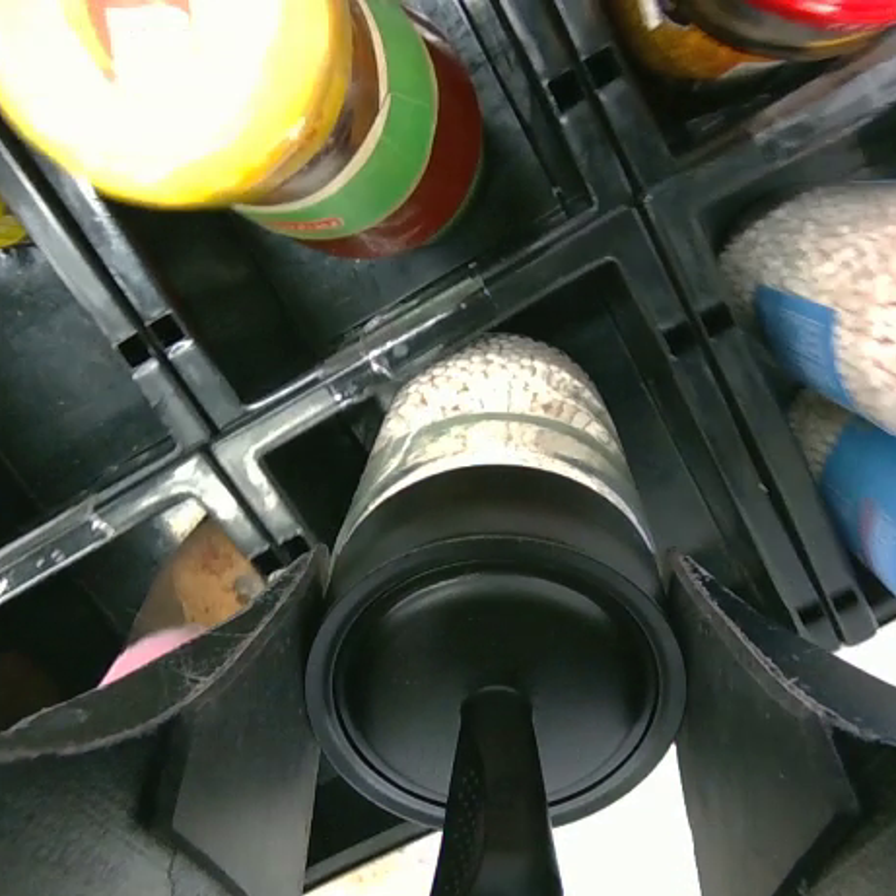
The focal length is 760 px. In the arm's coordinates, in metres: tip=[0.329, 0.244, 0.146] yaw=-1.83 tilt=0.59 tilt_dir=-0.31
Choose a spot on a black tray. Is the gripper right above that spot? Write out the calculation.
Black tray: pixel (127, 350)
Going straight down, the gripper lands at: (501, 574)
Gap right in the image ≈ -0.091 m
Gap up in the image ≈ 0.038 m
Image right, in the arm's axes = (cos(yaw), sin(yaw)) = (cos(-1.83), sin(-1.83)) = (-0.256, -0.967)
Image up, in the arm's axes = (-sin(yaw), cos(yaw)) = (0.967, -0.256)
Move = gap right · image right + gap up · image up = -0.091 · (-0.256, -0.967) + 0.038 · (0.967, -0.256) = (0.060, 0.078) m
New position = tip + move = (0.329, 0.244) + (0.060, 0.078) = (0.389, 0.322) m
Distance to move = √(0.060² + 0.078²) = 0.098 m
Lined up (within 0.02 m)? 0.098 ≥ 0.02, so no
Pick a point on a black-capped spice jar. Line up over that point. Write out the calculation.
Black-capped spice jar: pixel (482, 418)
Going straight down, the gripper lands at: (501, 574)
Gap right in the image ≈ -0.003 m
Gap up in the image ≈ 0.029 m
Image right, in the arm's axes = (cos(yaw), sin(yaw)) = (cos(-1.83), sin(-1.83)) = (-0.256, -0.967)
Image up, in the arm's axes = (-sin(yaw), cos(yaw)) = (0.967, -0.256)
Move = gap right · image right + gap up · image up = -0.003 · (-0.256, -0.967) + 0.029 · (0.967, -0.256) = (0.029, -0.005) m
New position = tip + move = (0.329, 0.244) + (0.029, -0.005) = (0.358, 0.239) m
Distance to move = √(0.029² + (-0.005)²) = 0.029 m
Lined up before moving (within 0.02 m)? 0.029 ≥ 0.02, so no
